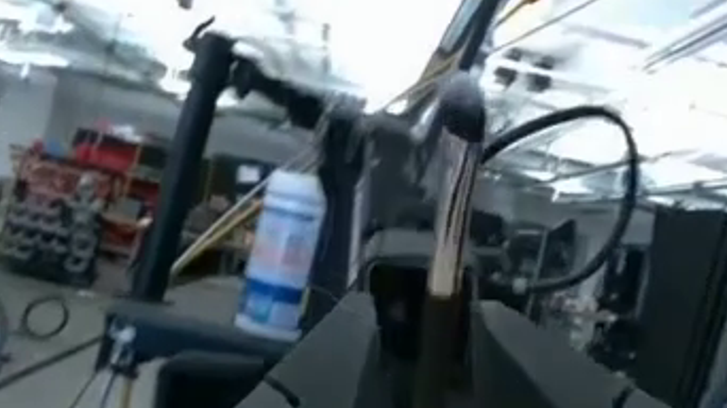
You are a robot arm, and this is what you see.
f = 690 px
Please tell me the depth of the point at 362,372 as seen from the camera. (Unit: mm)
78mm

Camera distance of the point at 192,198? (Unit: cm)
99.8cm

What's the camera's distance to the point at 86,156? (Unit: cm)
480.0cm

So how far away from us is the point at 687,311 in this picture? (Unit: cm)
377.5cm

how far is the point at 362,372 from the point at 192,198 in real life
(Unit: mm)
953mm

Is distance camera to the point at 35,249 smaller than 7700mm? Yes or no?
yes

